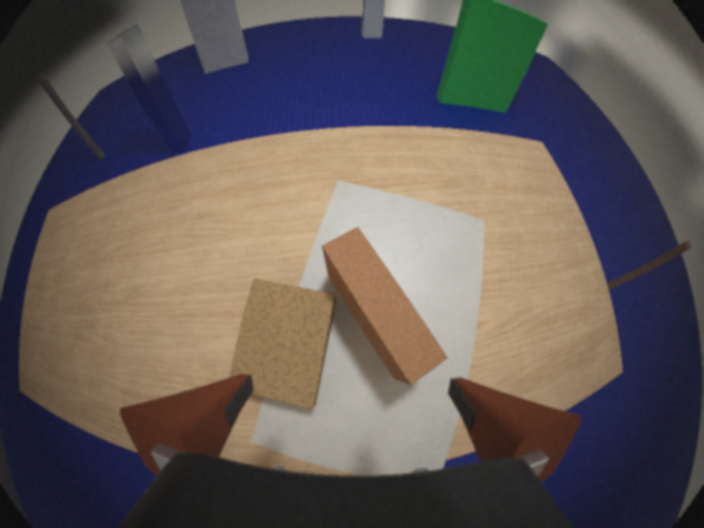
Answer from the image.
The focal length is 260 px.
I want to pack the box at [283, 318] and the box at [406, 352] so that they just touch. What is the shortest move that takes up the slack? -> ~0.9 centimeters
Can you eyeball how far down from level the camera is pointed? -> ~69°
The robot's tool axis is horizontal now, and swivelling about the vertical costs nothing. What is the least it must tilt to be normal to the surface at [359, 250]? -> ~90°
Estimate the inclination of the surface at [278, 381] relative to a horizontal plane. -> ~0°
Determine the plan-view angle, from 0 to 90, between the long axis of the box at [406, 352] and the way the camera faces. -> ~35°
